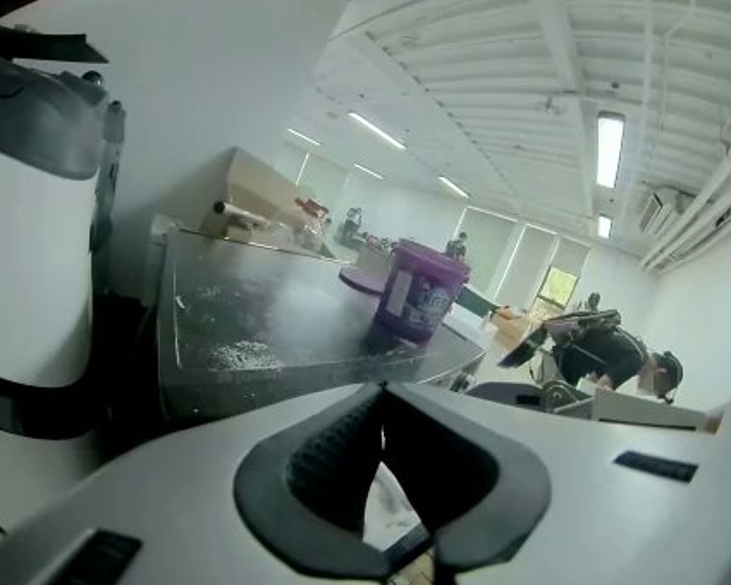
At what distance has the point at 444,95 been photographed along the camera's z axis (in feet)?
7.65

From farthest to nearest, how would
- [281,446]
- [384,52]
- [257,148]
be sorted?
[384,52] → [257,148] → [281,446]

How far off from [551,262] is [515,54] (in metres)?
3.60

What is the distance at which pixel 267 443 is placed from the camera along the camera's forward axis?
6.9 centimetres

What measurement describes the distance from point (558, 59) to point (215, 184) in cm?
225.9

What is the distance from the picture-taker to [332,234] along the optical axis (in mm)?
5498

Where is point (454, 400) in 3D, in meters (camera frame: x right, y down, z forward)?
(0.033, 0.042, 0.093)

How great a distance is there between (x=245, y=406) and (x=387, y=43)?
112.91 inches

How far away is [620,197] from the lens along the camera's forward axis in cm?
239.0

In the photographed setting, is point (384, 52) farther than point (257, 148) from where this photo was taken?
Yes

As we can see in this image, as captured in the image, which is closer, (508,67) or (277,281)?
(277,281)

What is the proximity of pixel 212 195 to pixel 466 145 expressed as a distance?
3447 millimetres

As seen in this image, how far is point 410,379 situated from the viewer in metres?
0.35

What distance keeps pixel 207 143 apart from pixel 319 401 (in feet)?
5.13

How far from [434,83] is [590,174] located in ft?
6.76

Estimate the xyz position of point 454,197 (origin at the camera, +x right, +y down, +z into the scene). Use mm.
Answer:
(1618, -1711, 4316)

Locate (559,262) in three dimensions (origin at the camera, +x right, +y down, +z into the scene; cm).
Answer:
(340.8, -45.1, 386.5)

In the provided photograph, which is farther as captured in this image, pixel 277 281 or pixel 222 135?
pixel 222 135

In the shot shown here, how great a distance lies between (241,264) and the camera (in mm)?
503

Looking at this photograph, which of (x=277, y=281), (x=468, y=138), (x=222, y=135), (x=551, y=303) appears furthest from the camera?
(x=551, y=303)

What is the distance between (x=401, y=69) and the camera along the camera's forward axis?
208.5cm

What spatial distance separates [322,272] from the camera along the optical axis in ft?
2.24

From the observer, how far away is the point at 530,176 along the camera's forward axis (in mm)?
3319
